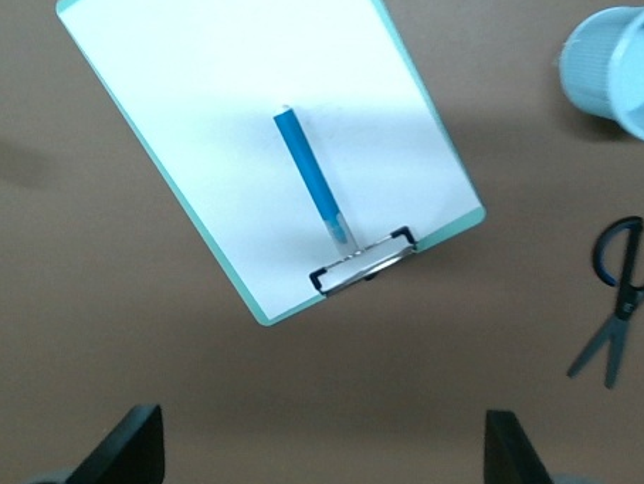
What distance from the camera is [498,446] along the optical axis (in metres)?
0.130

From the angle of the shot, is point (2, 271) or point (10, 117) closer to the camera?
point (10, 117)

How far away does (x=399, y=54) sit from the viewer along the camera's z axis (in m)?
0.416

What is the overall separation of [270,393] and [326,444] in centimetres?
7.8

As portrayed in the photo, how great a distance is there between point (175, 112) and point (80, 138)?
0.084 meters

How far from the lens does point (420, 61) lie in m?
0.417

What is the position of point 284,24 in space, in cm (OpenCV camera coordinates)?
(-2.8, -16.6, 41.6)

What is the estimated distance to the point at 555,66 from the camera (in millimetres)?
407

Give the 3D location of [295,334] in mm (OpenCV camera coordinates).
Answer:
(-23, 83, 504)

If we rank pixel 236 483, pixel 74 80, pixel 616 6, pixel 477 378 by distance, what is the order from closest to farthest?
pixel 616 6 < pixel 74 80 < pixel 477 378 < pixel 236 483

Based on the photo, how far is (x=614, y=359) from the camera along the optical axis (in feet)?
1.585

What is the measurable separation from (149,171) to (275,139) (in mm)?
110

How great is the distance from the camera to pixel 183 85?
0.439m

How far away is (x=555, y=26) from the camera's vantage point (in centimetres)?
39.8

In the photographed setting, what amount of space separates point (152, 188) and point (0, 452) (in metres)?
0.326

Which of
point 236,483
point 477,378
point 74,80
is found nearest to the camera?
point 74,80

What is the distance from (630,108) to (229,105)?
0.316m

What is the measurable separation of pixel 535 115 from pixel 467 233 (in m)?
0.111

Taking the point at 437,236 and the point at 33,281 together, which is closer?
the point at 437,236

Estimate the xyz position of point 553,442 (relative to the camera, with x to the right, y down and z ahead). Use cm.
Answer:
(22.4, 19.4, 51.9)

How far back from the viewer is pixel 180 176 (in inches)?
18.27

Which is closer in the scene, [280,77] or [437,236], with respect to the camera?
[280,77]

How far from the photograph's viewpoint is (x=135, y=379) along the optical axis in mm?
534
